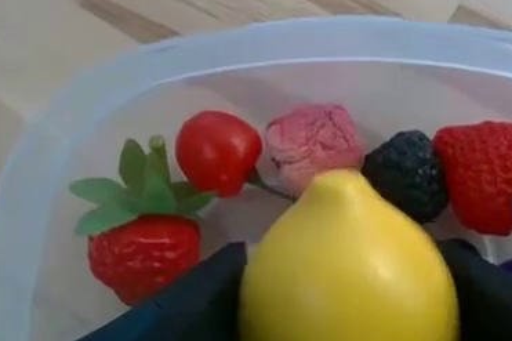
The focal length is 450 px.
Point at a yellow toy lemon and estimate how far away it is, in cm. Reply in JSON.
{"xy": [349, 304], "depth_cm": 7.3}
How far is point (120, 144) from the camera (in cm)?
15.5
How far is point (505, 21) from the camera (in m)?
0.154
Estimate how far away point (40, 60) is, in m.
0.162
